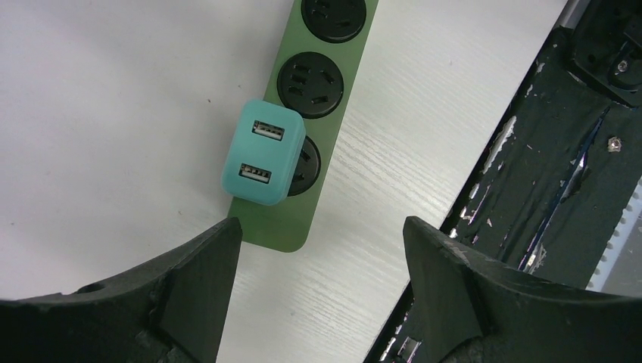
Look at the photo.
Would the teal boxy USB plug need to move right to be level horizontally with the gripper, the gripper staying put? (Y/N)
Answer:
Y
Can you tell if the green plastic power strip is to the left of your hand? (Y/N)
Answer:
Y
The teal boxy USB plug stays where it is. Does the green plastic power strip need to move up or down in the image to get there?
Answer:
Up
